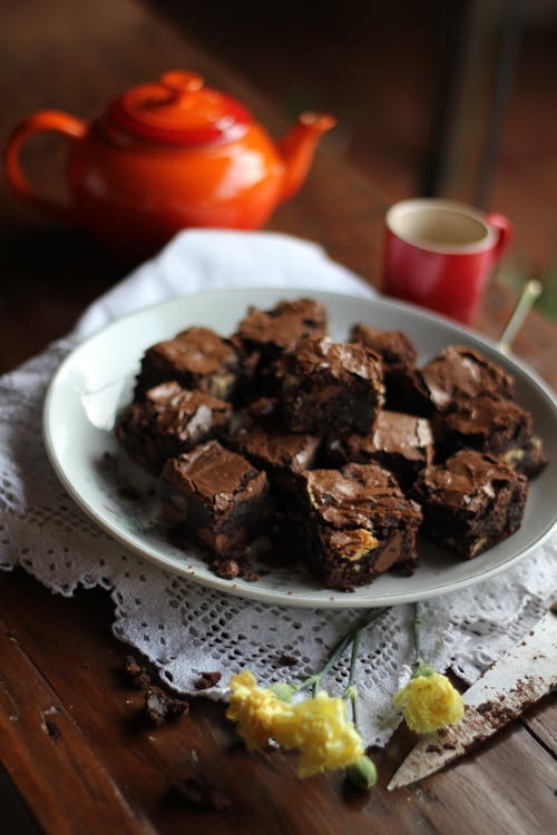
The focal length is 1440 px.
Between the stack of brownies and the chocolate crumb seen at [199, 793], the more distant from the lens is the stack of brownies.
From the lens, the red mug is about 844 millimetres away.
In this image, the depth of the chocolate brownie square seen at [358, 524] is roughly 665 millimetres.
From the viewpoint of this photo, the spot at pixel [305, 637] is 673 millimetres away.
From the viewpoint of this photo, the spot at pixel [301, 530] is 687 millimetres away.
